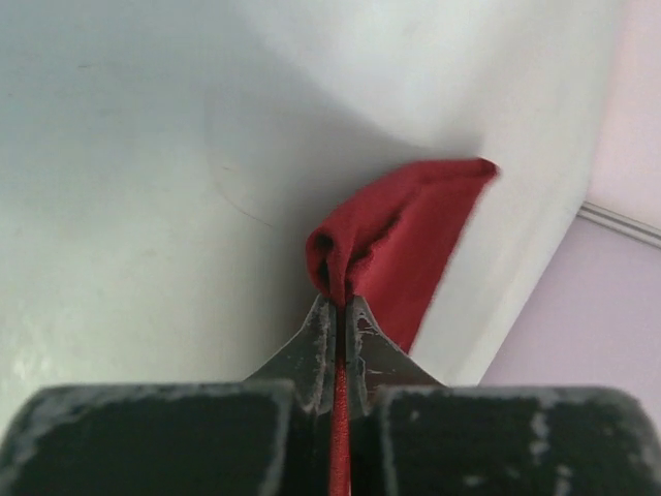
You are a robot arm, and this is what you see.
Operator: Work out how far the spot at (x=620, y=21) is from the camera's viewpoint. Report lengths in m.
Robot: Roughly 0.470 meters.
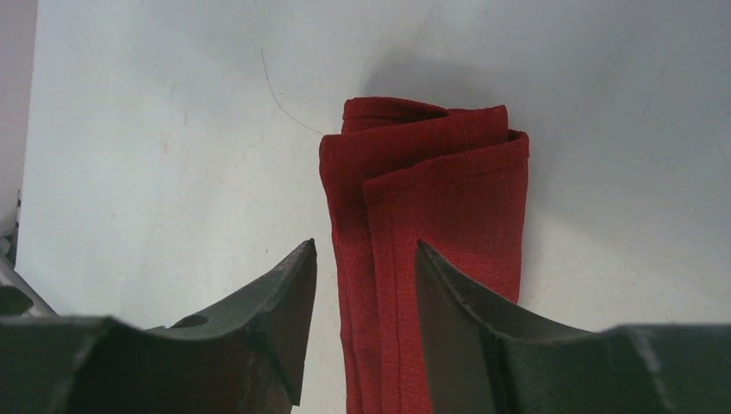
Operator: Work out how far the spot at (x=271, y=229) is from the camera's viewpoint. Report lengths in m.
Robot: Roughly 0.238 meters.
